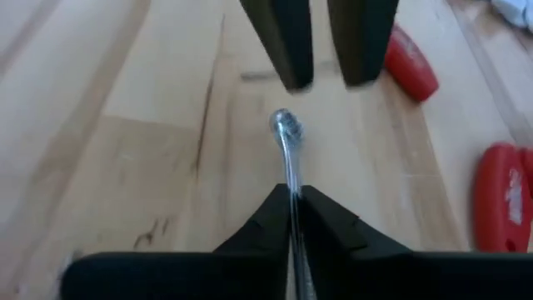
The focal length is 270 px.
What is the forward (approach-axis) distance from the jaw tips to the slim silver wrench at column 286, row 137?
Approximately 1.3 inches.
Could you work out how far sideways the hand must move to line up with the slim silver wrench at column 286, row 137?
I'd say 0.1 inches to the left.
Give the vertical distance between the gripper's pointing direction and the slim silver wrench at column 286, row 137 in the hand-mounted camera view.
You need 0.6 inches up.
